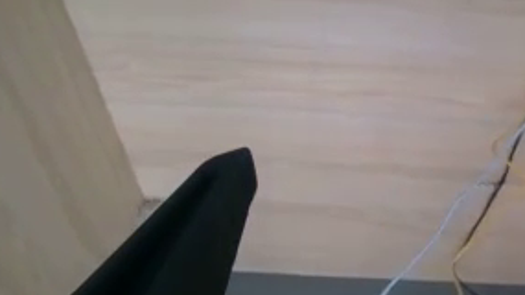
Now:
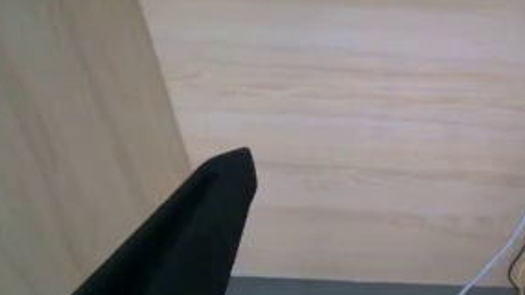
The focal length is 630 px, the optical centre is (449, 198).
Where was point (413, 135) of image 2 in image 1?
[344, 128]
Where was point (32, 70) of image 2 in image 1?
out of view
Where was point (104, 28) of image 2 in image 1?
[13, 17]
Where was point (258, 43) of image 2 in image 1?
[181, 34]
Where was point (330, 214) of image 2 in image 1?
[270, 207]
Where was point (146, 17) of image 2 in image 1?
[67, 7]
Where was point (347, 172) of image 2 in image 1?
[282, 164]
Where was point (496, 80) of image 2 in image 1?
[421, 72]
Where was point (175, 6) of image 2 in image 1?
out of view
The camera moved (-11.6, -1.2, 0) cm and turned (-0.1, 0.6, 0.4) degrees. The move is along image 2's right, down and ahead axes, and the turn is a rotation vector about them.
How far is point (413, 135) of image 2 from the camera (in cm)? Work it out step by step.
Same point in image 1: (344, 128)
Lens distortion: small
Without the rotation = (344, 128) rotated by (0.1, -0.6, -0.4) degrees = (337, 128)
Disparity in x = 337 - 413 = -76 px
Pixels from centre = 337 - 449 = -112 px
Depth = (focal length * move right - pixels from centre * move ahead) / disparity = (630 * (-11.6) - (-112) * 0) / (-76) = (-7308 - 0) / (-76) = -7308 / (-76) = 96.2 cm
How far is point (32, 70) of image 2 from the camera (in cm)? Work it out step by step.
Same point in image 1: out of view, so can't triangulate
Estimated depth ≈ 60.8 cm
